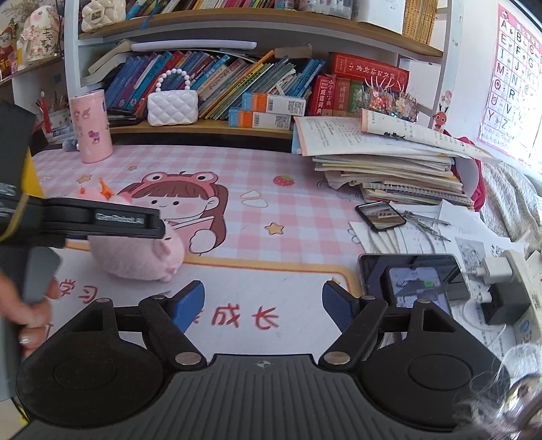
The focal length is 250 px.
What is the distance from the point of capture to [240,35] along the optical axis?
1.712ft

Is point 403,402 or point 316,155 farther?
point 316,155

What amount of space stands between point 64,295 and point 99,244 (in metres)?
0.089

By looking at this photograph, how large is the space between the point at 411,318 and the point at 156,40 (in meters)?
0.754

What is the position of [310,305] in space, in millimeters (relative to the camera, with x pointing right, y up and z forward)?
(49, -83, 248)

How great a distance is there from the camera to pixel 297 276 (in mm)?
279

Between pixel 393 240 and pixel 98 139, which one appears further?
pixel 98 139

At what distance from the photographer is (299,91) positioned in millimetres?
556

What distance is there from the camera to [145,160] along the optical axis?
0.490 meters

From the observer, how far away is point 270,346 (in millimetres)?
210

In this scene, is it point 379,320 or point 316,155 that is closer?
point 379,320

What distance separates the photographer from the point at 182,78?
1.710 feet

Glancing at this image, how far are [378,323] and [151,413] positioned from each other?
71mm

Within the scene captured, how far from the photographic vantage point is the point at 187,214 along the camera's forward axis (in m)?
0.354

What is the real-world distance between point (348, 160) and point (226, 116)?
358 mm

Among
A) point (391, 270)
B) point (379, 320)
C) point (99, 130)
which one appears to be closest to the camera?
point (379, 320)

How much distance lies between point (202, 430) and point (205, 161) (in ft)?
1.632

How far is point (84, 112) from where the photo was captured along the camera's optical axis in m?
0.405

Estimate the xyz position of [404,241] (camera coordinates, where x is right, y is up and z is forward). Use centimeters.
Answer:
(20.8, -2.3, 32.8)

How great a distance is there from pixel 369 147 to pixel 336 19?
30.1 centimetres

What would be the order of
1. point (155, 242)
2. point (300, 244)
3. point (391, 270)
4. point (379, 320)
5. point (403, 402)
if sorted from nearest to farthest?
point (403, 402), point (379, 320), point (155, 242), point (391, 270), point (300, 244)

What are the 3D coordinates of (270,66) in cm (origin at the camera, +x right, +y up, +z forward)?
(2.0, 38.1, 52.1)

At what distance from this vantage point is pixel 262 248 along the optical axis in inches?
12.18
